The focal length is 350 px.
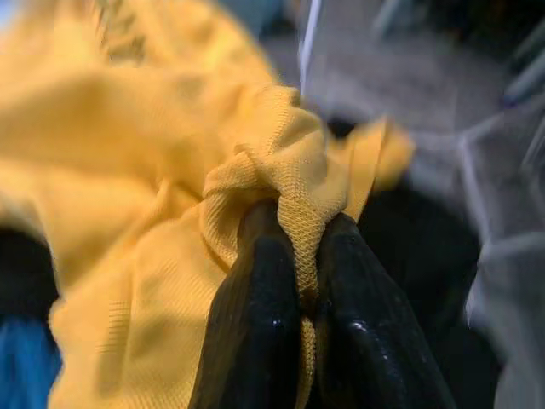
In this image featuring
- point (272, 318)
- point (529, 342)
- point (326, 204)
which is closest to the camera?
point (272, 318)

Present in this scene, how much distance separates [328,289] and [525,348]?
44.76 inches

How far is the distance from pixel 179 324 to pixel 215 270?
1.7 cm

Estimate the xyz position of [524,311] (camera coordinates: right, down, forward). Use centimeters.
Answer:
(71.0, 29.0, 96.2)

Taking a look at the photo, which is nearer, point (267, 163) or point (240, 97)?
point (267, 163)

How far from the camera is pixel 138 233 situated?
4.32 inches

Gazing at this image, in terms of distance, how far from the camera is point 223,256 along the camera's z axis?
0.302ft

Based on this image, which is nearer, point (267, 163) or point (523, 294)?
point (267, 163)

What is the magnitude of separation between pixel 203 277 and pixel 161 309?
0.044ft

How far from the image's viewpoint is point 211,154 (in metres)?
0.11

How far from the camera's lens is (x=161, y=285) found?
93 millimetres

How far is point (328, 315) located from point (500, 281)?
1.15m

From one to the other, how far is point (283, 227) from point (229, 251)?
25mm

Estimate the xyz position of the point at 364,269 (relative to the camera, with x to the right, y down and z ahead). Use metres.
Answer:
(0.016, 0.011, 0.063)

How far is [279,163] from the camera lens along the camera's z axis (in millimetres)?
81

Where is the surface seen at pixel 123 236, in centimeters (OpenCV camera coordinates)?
(-5.0, 0.9, 11.2)

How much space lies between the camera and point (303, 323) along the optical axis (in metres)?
0.07

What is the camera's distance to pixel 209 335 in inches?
2.44

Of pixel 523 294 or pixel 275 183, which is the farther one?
pixel 523 294

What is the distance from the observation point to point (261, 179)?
0.279ft

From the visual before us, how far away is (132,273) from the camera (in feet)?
0.32

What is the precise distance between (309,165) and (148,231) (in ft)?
0.19

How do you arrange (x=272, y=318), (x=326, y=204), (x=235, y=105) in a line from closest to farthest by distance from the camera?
(x=272, y=318) → (x=326, y=204) → (x=235, y=105)
